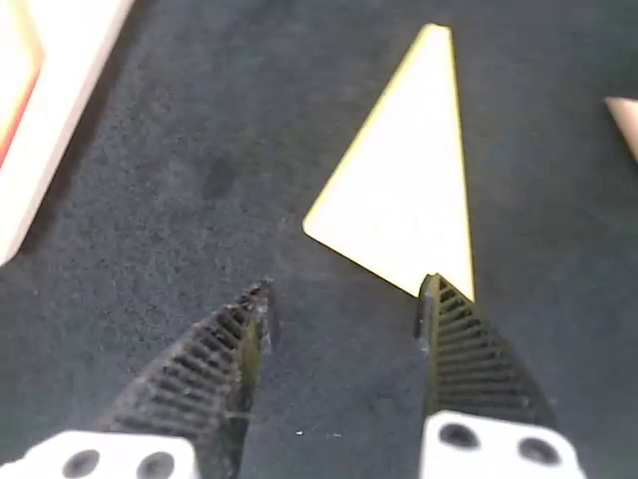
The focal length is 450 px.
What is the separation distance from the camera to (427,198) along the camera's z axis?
14.8 centimetres

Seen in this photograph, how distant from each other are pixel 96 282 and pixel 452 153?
0.126 metres

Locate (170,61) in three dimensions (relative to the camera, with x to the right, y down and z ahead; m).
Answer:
(-0.041, -0.049, 0.131)

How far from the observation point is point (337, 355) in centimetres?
17.1

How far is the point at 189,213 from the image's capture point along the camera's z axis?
0.148 metres

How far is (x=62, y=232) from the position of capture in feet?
0.489

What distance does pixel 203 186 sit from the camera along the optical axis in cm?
14.5

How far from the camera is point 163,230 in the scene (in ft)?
0.492

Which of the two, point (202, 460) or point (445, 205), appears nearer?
point (202, 460)

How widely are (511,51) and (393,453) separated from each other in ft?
0.520

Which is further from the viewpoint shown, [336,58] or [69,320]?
[69,320]

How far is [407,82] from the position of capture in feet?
0.442

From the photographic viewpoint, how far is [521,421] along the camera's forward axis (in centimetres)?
8.0

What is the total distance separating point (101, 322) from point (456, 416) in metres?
0.131

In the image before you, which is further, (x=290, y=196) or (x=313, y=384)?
(x=313, y=384)

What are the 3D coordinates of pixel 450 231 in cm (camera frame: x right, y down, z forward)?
(4.6, -0.1, 15.3)

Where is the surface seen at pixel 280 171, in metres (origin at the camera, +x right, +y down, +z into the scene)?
(-0.010, -0.020, 0.144)

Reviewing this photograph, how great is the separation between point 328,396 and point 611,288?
0.367 ft

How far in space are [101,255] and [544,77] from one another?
152mm

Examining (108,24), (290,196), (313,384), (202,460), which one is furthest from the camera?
(313,384)

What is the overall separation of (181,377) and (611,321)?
0.519ft

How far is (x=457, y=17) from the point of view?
129mm

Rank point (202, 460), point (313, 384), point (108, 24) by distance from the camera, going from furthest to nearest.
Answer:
point (313, 384) → point (108, 24) → point (202, 460)
